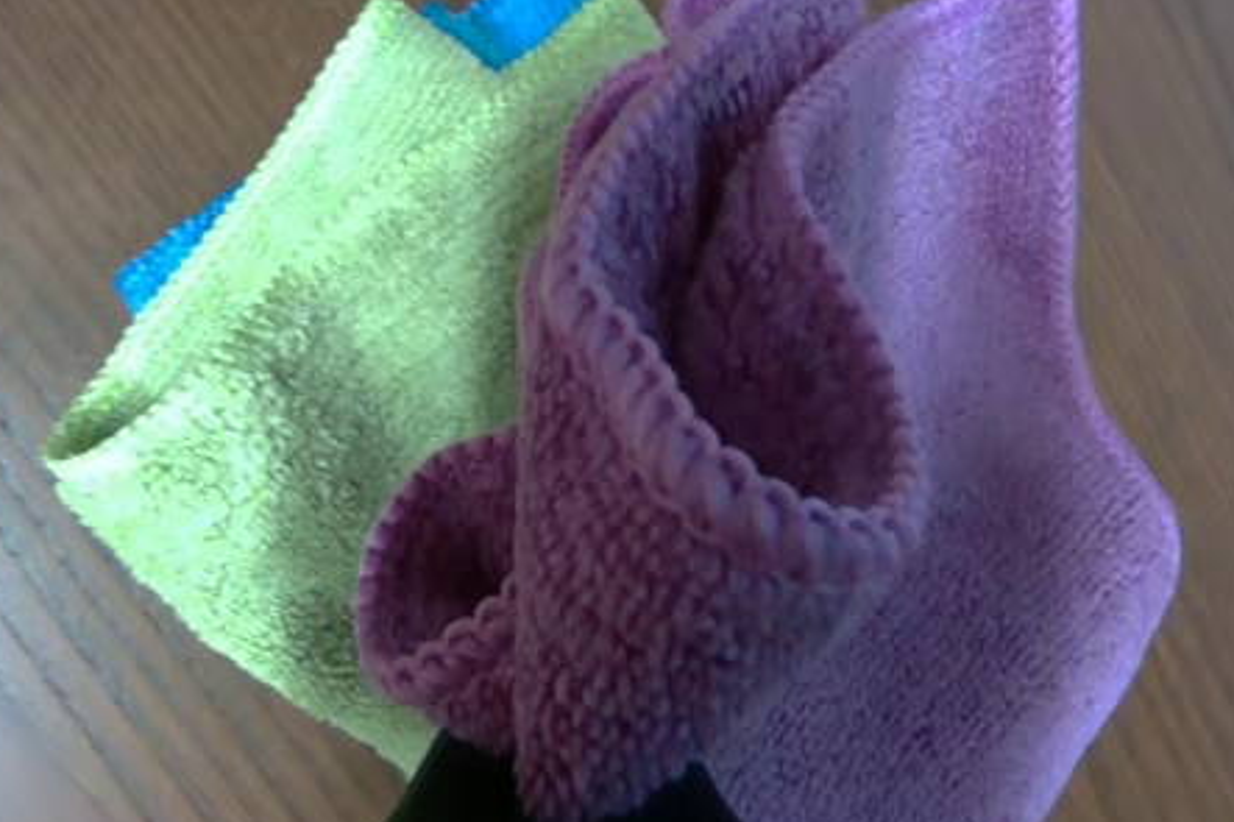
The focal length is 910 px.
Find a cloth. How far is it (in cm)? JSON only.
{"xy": [310, 360], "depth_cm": 14.0}
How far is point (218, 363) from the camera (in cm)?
13.3
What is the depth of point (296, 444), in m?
0.14
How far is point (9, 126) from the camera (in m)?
0.18
